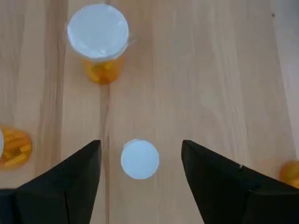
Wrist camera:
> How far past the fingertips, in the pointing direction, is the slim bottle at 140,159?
2.0 centimeters more.
